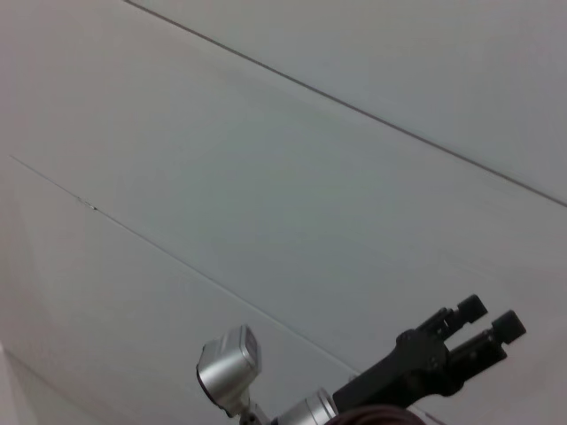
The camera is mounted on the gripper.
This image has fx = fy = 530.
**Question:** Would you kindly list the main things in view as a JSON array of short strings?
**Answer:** ["pale grey wall with thin lines", "silver and black robotic device", "dark red curved object"]

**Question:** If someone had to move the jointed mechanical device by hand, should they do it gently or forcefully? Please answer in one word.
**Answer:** Gently

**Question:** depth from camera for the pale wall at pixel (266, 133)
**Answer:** 24.6 inches

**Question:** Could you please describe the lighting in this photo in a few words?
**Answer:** Dim and fairly even

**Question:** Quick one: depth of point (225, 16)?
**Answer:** 22.7 inches

